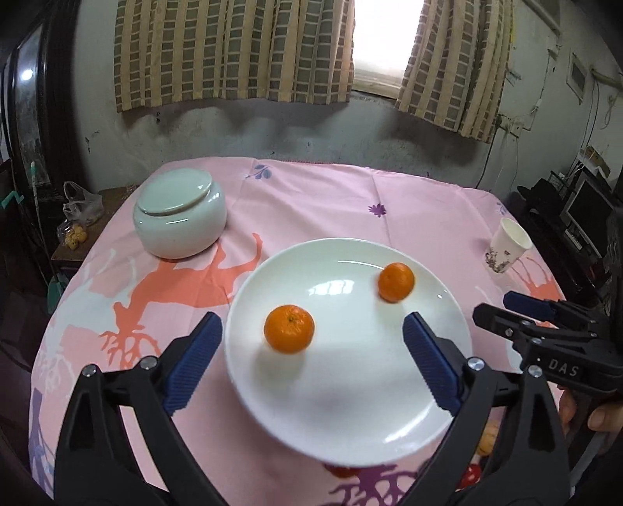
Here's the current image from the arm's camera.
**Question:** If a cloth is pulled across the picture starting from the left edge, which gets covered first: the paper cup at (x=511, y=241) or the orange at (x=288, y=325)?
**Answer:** The orange

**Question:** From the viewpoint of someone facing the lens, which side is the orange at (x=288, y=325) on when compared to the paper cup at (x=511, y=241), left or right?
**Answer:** Right

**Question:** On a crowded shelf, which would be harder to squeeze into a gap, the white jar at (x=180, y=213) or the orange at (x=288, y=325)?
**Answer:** The white jar

